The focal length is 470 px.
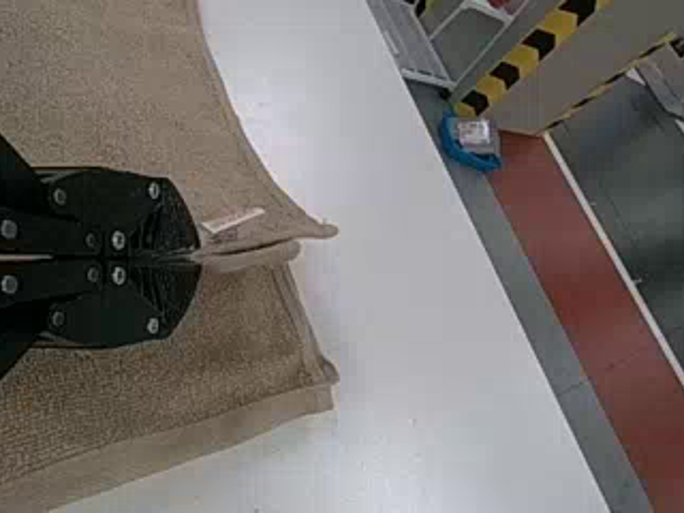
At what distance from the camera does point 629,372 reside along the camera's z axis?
2.106 m

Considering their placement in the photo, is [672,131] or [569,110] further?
[672,131]

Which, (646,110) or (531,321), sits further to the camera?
(646,110)

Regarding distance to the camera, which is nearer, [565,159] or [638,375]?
[638,375]

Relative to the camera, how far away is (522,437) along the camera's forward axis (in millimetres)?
348

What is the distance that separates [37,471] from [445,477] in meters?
0.223

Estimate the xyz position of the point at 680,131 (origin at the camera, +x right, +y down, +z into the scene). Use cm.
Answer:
(391.2, -144.7, 519.4)

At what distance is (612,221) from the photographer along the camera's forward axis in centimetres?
283.4

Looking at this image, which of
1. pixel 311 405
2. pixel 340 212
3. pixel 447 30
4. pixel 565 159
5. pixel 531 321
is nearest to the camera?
pixel 311 405

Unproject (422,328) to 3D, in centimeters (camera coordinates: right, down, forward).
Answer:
(6.0, 5.3, 34.5)

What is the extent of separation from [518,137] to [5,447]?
9.209ft

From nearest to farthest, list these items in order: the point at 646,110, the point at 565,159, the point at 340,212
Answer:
the point at 340,212 → the point at 565,159 → the point at 646,110

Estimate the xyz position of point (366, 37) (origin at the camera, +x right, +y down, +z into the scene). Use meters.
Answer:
(0.027, -0.237, 0.499)

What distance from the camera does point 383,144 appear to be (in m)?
0.426

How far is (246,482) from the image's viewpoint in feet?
0.757

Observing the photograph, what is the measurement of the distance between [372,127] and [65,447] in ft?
1.113

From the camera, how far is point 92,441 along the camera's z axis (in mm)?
202

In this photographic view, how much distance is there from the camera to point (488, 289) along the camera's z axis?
410 millimetres

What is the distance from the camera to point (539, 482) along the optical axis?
336 millimetres

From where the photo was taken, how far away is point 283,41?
0.416m

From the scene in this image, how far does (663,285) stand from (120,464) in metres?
3.358

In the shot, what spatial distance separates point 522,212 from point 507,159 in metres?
0.346

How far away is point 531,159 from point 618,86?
9.383ft
